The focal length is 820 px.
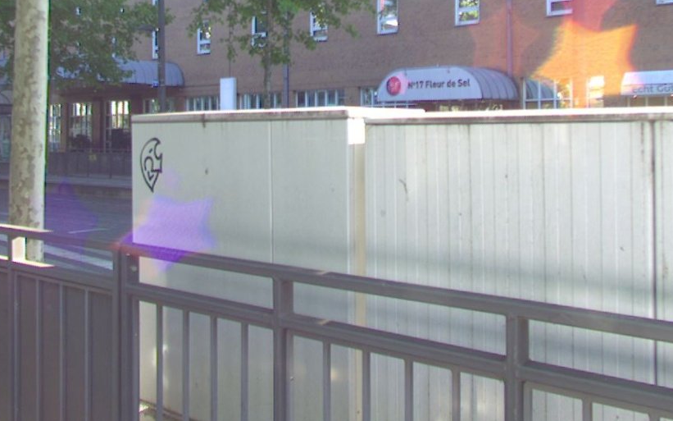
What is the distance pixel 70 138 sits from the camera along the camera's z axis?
50.8m

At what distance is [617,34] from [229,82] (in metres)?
19.3

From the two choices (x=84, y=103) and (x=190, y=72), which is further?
(x=84, y=103)

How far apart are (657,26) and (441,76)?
7.34 metres

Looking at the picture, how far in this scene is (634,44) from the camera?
28165mm

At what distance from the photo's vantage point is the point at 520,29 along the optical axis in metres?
30.8

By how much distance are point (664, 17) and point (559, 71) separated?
393 cm

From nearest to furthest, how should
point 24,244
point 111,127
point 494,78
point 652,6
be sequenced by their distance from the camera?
1. point 24,244
2. point 652,6
3. point 494,78
4. point 111,127

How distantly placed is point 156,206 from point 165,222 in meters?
4.40

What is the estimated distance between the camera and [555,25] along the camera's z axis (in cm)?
2989

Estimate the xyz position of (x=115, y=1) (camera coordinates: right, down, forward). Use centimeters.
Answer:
(-864, -790, 3076)

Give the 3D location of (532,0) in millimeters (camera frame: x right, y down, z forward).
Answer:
(7245, -7596, 30384)

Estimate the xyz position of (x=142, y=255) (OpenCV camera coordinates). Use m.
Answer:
(-2.71, 0.61, 11.30)

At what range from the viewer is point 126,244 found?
40.5ft

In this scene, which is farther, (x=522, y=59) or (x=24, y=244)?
(x=522, y=59)

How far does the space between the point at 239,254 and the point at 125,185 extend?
8506 millimetres

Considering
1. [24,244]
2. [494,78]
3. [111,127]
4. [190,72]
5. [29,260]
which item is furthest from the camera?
[111,127]

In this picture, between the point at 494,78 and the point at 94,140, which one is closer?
the point at 494,78

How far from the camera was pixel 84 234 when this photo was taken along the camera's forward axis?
13604mm

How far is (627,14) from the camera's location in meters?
28.2

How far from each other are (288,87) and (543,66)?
41.8 feet

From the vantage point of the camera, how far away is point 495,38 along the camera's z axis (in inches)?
1237

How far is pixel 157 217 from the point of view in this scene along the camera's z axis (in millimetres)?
17096
